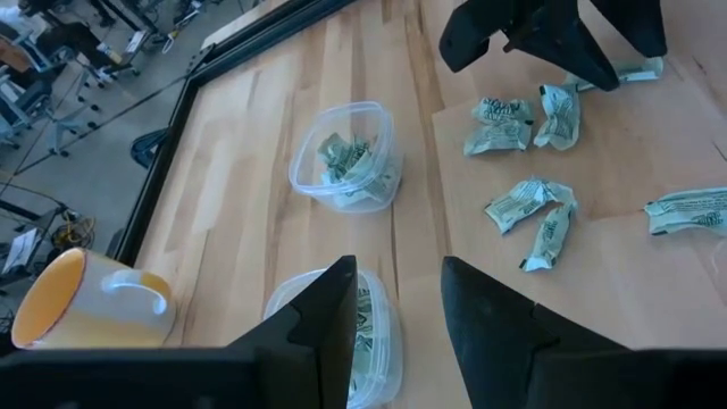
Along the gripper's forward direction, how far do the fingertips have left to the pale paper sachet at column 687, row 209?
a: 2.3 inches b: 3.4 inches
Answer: b
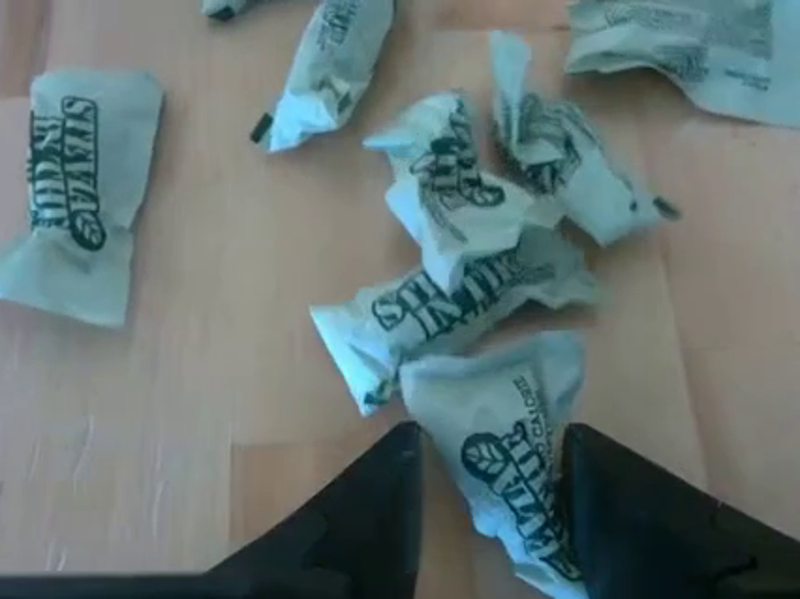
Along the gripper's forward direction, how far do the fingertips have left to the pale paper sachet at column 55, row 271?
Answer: 0.4 inches.
